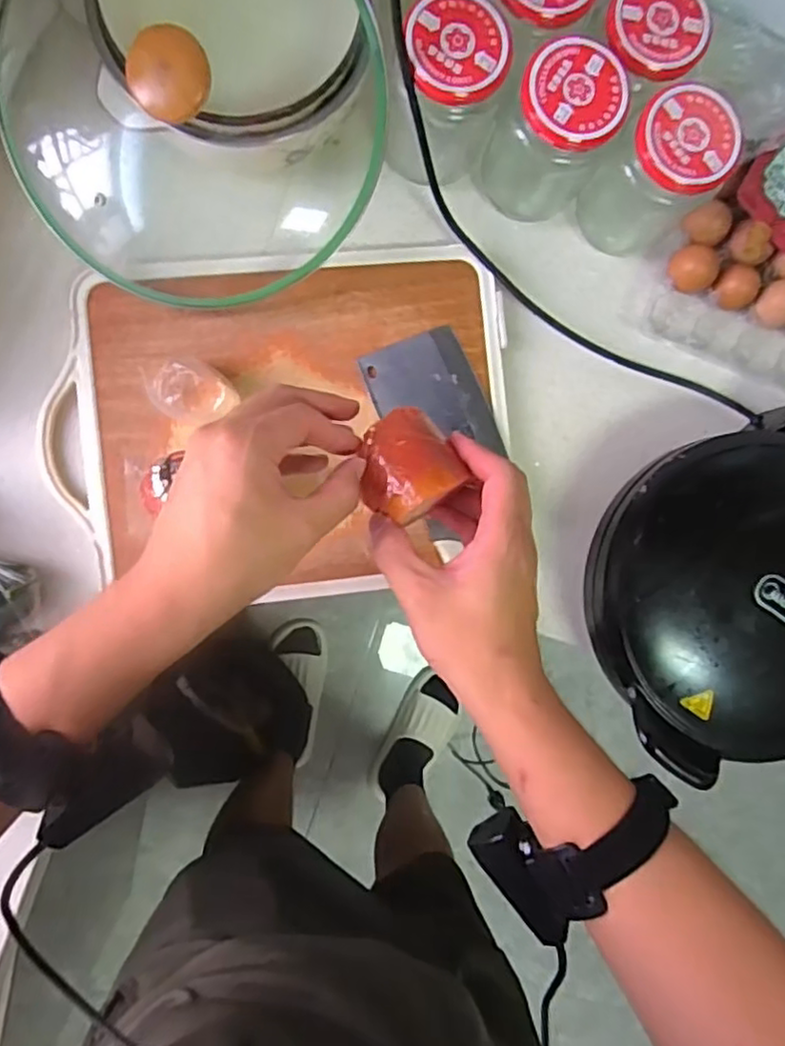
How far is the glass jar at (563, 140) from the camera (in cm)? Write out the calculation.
Edges: (599, 43), (512, 219)
True span: about 16.7 cm
Span in pixels = sqrt((599 - 512)^2 + (219 - 43)^2) = 196 px
Focal length: about 650 px
Distance from the camera = focal length * true span / span in pixels = 650 * 16.7 / 196 = 55.4 cm
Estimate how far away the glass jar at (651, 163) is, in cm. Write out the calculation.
Edges: (720, 93), (601, 252)
True span: about 17.5 cm
Span in pixels = sqrt((720 - 601)^2 + (252 - 93)^2) = 199 px
Distance from the camera = focal length * true span / span in pixels = 650 * 17.5 / 199 = 57.2 cm
